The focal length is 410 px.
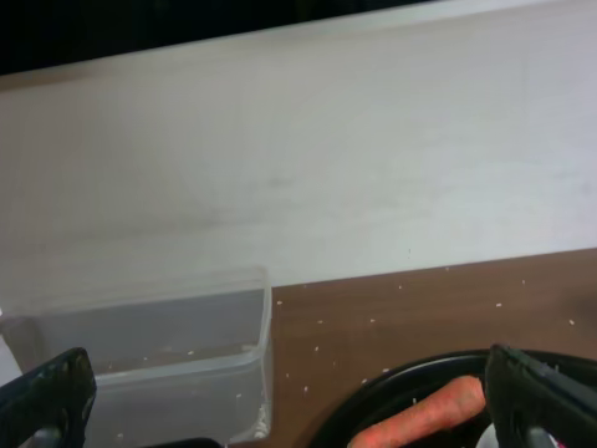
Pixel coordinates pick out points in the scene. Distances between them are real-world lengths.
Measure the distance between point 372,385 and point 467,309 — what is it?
0.21 meters

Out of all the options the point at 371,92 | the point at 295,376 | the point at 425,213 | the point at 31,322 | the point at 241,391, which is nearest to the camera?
the point at 241,391

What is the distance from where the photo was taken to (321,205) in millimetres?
623

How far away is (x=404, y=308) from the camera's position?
545 millimetres

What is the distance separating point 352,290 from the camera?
61.2cm

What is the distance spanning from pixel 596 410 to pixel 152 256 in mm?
654

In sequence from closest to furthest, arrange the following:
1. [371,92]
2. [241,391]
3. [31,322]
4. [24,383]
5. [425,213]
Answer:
[24,383], [241,391], [31,322], [371,92], [425,213]

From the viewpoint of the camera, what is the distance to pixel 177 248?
647 millimetres

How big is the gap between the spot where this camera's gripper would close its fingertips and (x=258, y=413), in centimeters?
29.1

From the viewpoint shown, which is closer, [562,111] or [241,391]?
[241,391]

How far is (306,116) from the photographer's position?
0.58 m

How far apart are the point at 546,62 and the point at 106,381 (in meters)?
0.65

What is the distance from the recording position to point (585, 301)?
496 mm

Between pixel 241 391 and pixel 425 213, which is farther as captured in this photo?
pixel 425 213

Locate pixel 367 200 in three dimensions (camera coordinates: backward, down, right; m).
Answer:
(-0.619, -0.035, 0.105)

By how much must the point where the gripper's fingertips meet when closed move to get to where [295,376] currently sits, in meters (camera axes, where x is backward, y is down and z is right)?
(-0.346, 0.133, -0.001)

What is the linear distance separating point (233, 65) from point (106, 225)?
0.32 metres

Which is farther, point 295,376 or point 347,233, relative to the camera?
point 347,233

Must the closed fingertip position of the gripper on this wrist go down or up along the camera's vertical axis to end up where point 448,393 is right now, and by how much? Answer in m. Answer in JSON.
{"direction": "down", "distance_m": 0.110}

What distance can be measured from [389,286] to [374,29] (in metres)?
0.36

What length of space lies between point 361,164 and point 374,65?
13.9cm

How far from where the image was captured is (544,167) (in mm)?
601

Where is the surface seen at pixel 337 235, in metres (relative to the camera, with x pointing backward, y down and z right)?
(-0.637, 0.019, 0.061)

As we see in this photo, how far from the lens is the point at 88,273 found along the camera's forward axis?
2.174 feet

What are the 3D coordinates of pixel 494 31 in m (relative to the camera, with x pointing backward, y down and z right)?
(-0.546, -0.260, 0.264)

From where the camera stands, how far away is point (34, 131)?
59.1cm

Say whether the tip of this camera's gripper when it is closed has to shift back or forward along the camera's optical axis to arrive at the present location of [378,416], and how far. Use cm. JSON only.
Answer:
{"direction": "forward", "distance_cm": 26.6}
